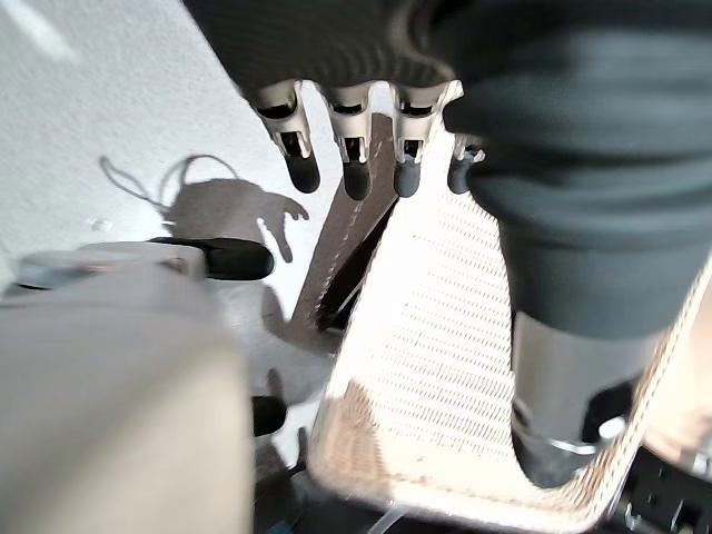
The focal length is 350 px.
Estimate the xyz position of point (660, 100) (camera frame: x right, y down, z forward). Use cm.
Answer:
(3.5, -2.2, 4.1)

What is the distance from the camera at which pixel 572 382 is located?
70 mm

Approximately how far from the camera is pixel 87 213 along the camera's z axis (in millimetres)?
527

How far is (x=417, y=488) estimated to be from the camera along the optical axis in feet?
1.18

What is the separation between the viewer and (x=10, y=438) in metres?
0.15

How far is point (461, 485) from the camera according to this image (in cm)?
38.0

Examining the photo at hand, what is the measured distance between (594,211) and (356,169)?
14.0cm

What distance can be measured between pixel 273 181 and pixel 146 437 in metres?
0.50

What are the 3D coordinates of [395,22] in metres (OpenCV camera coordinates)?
(0.005, -0.042, 0.056)

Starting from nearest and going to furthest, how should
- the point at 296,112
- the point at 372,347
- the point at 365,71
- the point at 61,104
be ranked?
the point at 365,71
the point at 296,112
the point at 372,347
the point at 61,104

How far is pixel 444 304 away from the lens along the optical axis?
15.46 inches

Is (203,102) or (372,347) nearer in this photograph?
(372,347)

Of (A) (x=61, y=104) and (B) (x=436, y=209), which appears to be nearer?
(B) (x=436, y=209)

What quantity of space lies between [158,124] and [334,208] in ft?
0.99

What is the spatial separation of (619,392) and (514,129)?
55 millimetres

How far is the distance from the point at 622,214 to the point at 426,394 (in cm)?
36.8

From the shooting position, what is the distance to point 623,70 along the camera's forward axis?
1.59 inches

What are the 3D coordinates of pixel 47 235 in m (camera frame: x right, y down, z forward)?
(-0.467, -0.076, 0.514)

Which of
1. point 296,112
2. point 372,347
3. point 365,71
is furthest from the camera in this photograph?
point 372,347

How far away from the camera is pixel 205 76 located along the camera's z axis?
1.788 ft

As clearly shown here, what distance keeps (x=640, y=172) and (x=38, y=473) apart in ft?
0.72

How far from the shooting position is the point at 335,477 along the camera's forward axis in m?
0.33

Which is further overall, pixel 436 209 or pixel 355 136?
pixel 436 209
